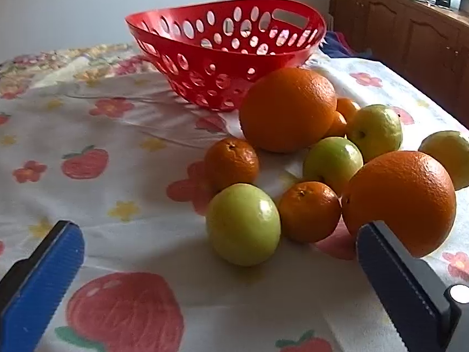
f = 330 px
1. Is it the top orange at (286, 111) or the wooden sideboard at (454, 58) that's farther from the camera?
The wooden sideboard.
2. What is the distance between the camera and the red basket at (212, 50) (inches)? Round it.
11 in.
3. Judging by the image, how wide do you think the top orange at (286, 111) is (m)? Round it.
0.09 m.
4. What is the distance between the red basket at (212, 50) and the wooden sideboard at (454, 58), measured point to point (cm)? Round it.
142 cm.
